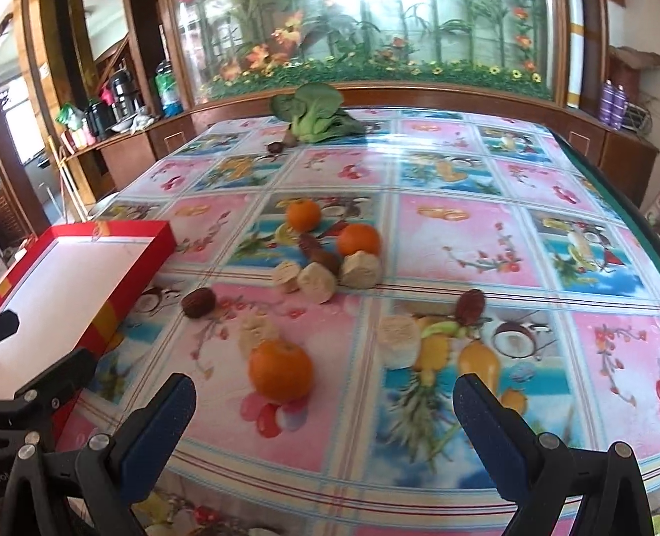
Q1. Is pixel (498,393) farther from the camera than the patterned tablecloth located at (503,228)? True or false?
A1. False

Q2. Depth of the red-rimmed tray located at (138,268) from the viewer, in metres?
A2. About 0.230 m

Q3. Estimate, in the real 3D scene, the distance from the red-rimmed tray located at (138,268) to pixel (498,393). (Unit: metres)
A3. About 0.283 m

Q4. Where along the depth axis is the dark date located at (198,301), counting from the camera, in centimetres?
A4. About 20.2 cm

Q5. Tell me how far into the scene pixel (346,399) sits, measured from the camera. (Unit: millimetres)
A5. About 153 mm

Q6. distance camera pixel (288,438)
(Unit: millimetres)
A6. About 139 mm

